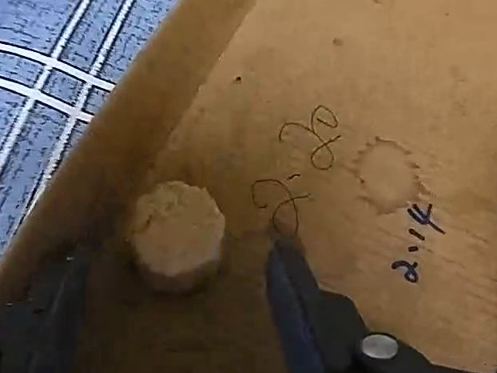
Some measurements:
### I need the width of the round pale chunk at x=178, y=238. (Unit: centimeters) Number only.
2.7

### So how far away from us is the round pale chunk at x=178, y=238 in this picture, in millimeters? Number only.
127

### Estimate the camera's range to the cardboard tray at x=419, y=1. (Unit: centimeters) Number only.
20.3

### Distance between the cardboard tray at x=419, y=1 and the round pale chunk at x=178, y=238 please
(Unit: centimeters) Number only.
16.0

